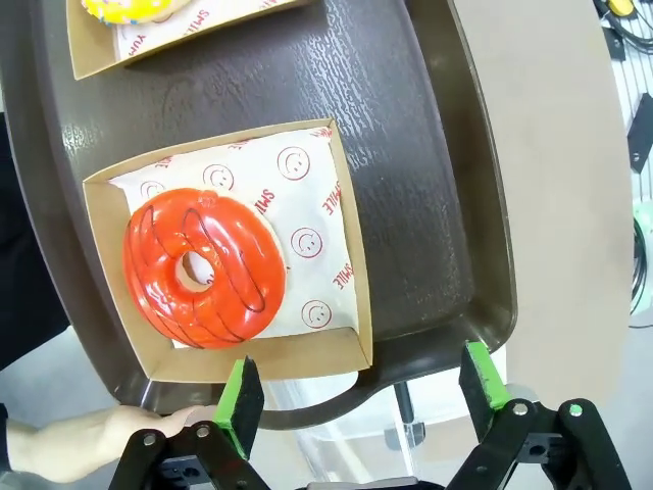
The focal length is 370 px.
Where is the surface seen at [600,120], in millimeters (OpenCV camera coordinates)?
(408, -191, 401)

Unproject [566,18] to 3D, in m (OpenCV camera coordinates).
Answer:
(0.347, -0.327, 0.357)

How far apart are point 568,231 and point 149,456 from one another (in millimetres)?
549

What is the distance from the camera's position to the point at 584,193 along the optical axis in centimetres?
42.9

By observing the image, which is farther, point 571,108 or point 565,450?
point 571,108

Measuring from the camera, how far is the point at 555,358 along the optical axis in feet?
1.649

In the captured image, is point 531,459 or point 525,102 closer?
point 531,459

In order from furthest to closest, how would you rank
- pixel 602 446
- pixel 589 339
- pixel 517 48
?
pixel 589 339
pixel 517 48
pixel 602 446

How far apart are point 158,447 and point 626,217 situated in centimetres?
63.9

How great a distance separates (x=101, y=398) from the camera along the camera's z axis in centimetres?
147.1

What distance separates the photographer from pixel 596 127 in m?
0.403

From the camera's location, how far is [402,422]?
0.485 m

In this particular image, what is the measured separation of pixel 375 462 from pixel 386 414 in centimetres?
12.2

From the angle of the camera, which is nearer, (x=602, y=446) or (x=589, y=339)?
(x=602, y=446)

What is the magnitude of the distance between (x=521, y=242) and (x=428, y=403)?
257 millimetres

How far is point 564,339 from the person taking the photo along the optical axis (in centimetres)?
49.3

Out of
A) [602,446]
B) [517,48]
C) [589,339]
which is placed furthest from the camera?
[589,339]

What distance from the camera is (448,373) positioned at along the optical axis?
46.6 cm

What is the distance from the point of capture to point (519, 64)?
1.240 ft

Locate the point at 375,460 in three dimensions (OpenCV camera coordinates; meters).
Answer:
(0.092, 0.334, 0.527)

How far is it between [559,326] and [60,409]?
2140mm

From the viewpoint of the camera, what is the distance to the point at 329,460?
0.520m

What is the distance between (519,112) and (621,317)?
0.396 meters
